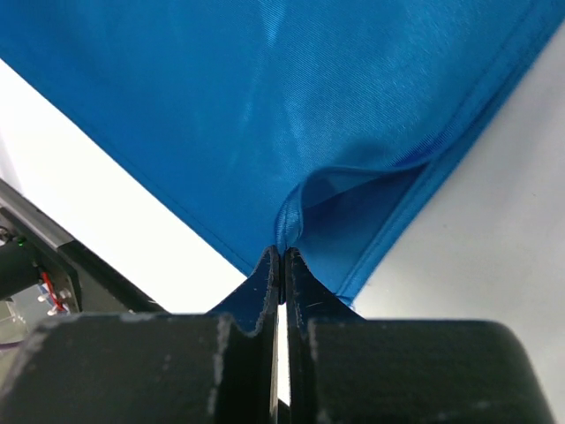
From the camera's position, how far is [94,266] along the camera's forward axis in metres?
0.380

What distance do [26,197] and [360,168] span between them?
0.442 m

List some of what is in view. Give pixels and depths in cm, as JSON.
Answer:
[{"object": "napkin", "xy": [266, 106], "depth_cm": 15.8}]

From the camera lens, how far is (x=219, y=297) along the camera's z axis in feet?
0.789

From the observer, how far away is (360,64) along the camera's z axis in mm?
126

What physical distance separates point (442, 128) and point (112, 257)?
31.1 centimetres

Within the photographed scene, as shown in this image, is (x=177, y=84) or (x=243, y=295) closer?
(x=243, y=295)

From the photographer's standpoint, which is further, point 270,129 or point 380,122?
point 270,129

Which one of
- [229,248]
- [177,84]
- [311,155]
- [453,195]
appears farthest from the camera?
[229,248]

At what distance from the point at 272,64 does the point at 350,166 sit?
0.055 m

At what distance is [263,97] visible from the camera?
6.17 inches

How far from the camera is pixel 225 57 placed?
0.526ft

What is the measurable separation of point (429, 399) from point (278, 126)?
14.1 centimetres

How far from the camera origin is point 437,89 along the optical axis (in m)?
0.114

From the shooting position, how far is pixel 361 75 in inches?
5.01

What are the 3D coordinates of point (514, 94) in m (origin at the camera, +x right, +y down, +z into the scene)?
(0.069, -0.036, 0.103)

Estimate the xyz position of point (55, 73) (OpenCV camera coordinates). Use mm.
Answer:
(-174, -106, 256)

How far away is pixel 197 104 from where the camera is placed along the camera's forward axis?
183mm
